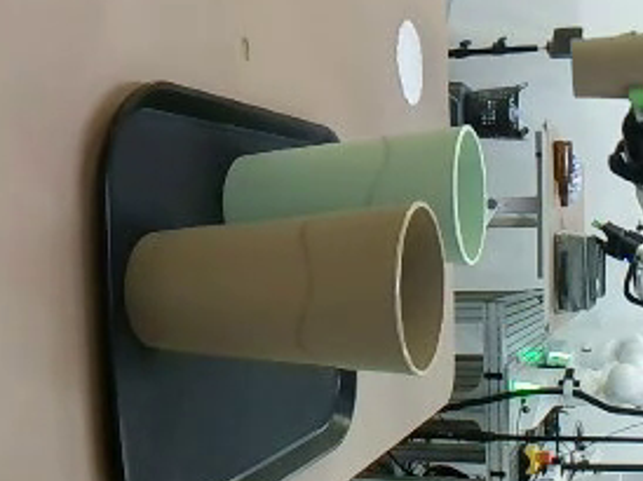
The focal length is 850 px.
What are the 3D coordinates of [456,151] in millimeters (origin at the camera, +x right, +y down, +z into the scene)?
(76, -51, 479)

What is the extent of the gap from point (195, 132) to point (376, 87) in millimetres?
375

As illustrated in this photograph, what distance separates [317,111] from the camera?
27.80 inches

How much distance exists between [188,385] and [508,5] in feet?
9.133

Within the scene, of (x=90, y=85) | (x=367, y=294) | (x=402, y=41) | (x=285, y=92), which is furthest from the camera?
(x=402, y=41)

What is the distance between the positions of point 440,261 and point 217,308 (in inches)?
4.67

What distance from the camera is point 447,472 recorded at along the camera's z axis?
2199 mm

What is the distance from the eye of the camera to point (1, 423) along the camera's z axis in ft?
1.170

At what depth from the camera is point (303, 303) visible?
0.395 m

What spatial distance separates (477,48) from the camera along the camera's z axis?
291.0 centimetres

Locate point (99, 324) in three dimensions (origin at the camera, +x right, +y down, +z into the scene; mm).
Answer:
(-115, 42, 430)

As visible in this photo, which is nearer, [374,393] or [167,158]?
[167,158]

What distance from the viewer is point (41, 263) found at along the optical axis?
0.389m

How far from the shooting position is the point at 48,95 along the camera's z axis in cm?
39.2

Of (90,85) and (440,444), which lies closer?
(90,85)

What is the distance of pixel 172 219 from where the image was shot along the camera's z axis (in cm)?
48.8

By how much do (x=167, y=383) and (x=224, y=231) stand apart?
0.339ft

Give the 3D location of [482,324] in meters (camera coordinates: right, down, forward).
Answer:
(0.410, 0.215, 2.145)

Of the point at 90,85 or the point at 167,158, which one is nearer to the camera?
the point at 90,85

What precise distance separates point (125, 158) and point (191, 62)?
0.099 meters

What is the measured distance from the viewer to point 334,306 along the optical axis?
387 millimetres

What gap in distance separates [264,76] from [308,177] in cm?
12.7

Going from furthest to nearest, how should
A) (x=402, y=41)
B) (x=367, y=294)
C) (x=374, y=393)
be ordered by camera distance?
(x=402, y=41), (x=374, y=393), (x=367, y=294)
